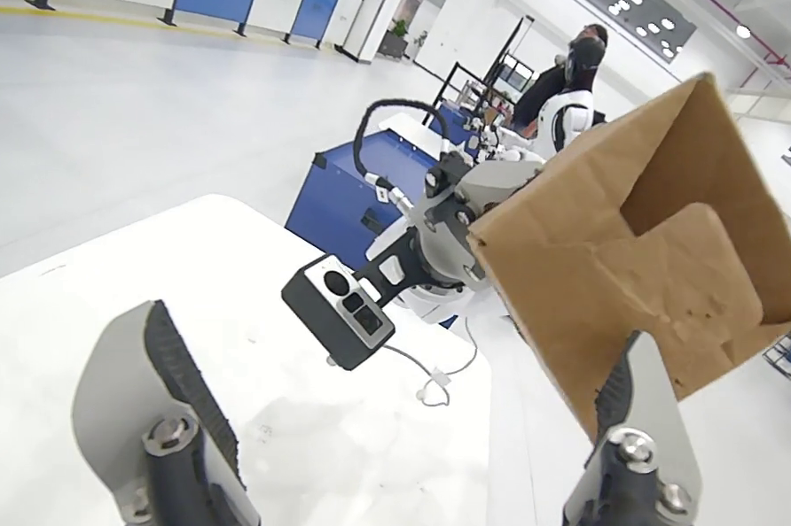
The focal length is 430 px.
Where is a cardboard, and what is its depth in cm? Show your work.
Location: (655, 227)
Opposite edges: (518, 324), (770, 195)
Span in pixels = sqrt((770 - 518)^2 + (324 - 195)^2) = 283 px
True span: about 8.0 cm
Distance = focal length * true span / span in pixels = 430 * 8.0 / 283 = 12.2 cm
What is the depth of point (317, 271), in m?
0.25
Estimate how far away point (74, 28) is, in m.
2.69
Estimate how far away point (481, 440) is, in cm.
62.8
